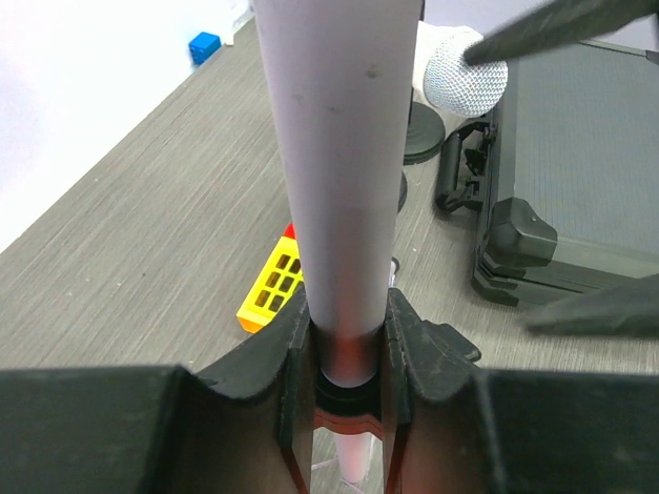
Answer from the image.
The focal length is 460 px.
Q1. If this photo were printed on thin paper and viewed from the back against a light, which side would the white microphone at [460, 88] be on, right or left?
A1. Left

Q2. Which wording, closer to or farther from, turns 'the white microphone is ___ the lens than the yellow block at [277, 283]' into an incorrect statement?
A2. Farther from

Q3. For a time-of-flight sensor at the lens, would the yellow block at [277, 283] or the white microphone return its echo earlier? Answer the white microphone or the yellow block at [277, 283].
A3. The white microphone

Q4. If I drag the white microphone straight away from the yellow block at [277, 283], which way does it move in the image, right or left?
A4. Right

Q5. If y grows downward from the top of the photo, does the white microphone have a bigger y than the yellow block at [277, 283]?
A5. No

